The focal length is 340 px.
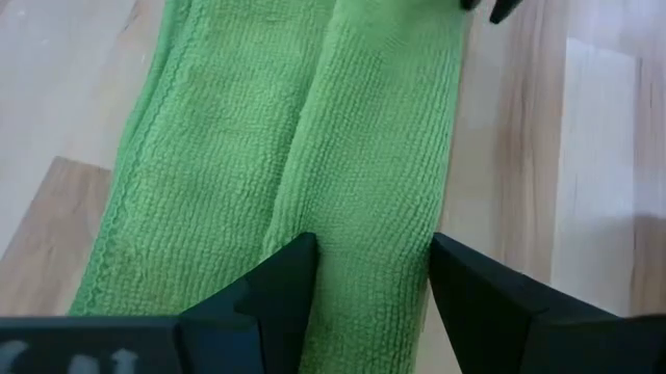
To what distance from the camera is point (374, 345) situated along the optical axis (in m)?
0.096

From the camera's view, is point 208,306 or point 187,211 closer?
point 208,306

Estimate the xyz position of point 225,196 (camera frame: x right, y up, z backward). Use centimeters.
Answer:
(-3.5, -0.2, -10.7)

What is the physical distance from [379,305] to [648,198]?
109 mm

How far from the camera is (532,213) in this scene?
116 millimetres

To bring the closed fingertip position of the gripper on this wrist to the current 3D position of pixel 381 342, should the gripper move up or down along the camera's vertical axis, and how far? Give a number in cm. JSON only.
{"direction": "down", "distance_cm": 2.5}

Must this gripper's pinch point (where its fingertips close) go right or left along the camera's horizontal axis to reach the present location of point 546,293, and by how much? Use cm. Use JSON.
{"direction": "right", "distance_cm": 3.1}

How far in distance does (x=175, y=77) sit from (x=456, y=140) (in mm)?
99

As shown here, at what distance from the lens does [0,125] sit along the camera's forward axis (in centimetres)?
10.2

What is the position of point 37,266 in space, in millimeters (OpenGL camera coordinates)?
(-87, -22, -97)

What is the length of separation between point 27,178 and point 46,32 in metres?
0.049

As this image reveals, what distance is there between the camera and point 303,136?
11.0 cm

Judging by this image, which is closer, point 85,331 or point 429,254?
point 85,331

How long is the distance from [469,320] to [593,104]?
0.347 ft

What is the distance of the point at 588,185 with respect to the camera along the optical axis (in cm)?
12.1

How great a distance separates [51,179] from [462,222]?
0.429ft

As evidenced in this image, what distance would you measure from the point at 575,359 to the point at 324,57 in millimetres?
105

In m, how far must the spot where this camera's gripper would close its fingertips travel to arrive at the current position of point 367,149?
0.033

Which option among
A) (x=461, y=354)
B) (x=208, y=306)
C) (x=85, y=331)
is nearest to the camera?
(x=85, y=331)

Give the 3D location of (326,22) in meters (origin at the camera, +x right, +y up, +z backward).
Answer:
(-0.004, 0.062, -0.124)

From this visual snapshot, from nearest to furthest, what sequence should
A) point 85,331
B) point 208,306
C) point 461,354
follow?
point 85,331 < point 208,306 < point 461,354

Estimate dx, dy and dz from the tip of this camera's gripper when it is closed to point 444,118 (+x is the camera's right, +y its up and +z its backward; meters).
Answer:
(0.026, 0.043, -0.001)

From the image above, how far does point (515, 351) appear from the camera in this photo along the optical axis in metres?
0.061

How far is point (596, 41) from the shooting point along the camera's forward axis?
0.134 meters

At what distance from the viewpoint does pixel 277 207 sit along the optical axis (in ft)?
0.351

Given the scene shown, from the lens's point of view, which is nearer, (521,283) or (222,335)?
(222,335)

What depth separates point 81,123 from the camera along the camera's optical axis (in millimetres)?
105
